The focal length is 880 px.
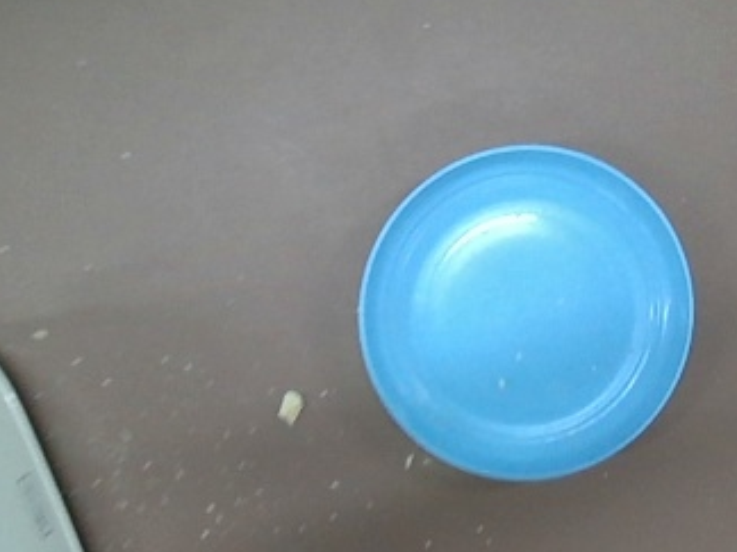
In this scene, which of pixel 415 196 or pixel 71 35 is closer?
pixel 415 196

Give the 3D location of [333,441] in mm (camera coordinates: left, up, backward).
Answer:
(22, -104, -551)

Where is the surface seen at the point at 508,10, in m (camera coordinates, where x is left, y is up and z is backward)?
(-0.083, 0.155, -0.532)

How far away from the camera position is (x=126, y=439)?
0.558 meters

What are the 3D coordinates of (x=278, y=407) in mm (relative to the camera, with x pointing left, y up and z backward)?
(55, -82, -552)

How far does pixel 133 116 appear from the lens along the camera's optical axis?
1.799ft

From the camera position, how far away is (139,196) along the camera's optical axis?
1.806 ft

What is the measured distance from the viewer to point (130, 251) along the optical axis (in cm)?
55.2

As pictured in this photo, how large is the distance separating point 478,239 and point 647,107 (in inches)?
5.08

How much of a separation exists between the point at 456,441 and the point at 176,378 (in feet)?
0.580

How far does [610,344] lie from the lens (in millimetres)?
528

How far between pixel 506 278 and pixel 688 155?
0.439ft

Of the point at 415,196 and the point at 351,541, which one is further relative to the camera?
the point at 351,541

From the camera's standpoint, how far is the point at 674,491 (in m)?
0.539

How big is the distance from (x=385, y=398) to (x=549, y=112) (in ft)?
0.647

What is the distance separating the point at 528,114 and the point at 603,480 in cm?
23.2

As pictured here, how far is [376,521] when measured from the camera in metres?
0.551

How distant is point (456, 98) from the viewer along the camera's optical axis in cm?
53.6

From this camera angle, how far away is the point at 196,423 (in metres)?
0.555

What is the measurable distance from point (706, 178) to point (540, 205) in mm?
105
